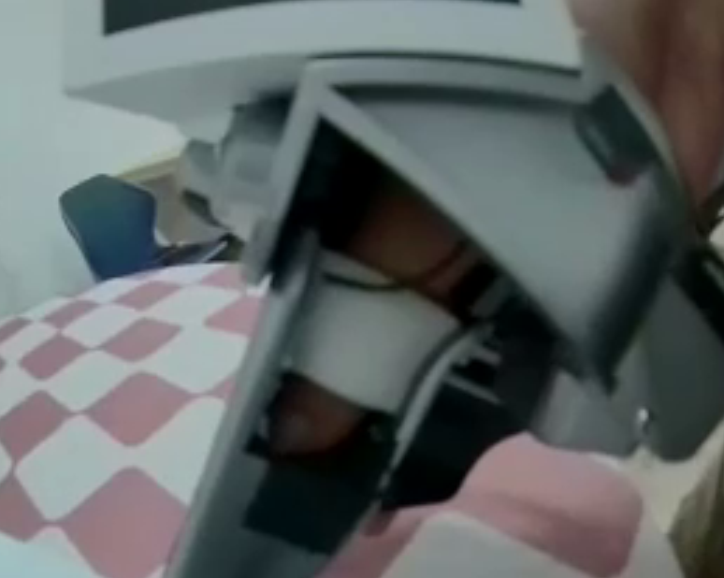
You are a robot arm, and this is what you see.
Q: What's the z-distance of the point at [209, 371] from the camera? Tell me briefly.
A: Close to 30.5 centimeters.
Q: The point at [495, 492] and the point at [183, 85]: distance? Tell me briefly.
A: About 21.3 centimeters, straight-line.
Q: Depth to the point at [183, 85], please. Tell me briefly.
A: I'd estimate 7.8 centimeters.
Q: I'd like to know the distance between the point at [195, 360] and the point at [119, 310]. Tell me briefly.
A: The distance is about 17.4 centimeters.
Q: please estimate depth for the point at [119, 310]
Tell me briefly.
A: It's roughly 42.6 centimeters from the lens.
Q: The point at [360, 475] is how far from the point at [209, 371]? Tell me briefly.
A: About 24.4 centimeters.
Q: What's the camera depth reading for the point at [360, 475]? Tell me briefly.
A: 9.0 centimeters or so.
